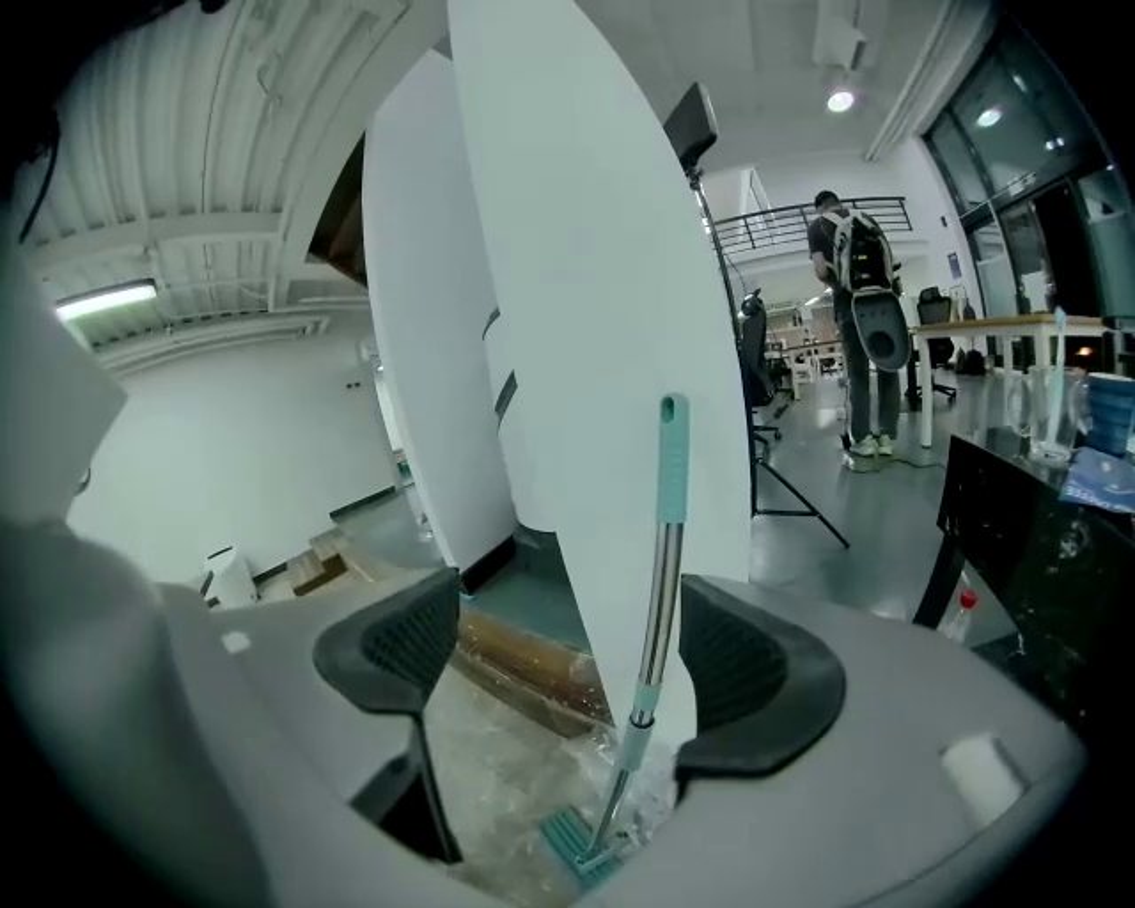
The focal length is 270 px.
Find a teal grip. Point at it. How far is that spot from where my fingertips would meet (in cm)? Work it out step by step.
Where the fingertips would meet: at (551, 567), depth ~ 10.7 cm
Teal grip: at (676, 408), depth ~ 19.1 cm
Ahead = object depth - fingertip depth = 19.1 - 10.7 = 8.4 cm
Right of the fingertips ~ 8.8 cm
Down from the fingertips ~ -7.8 cm
Total distance = sqrt(ahead**2 + right**2 + down**2) = sqrt(8.4**2 + 8.8**2 + (-7.8)**2) = 14.5 cm
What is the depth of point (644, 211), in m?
0.159
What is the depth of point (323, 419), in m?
2.480
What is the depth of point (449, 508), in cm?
98.7
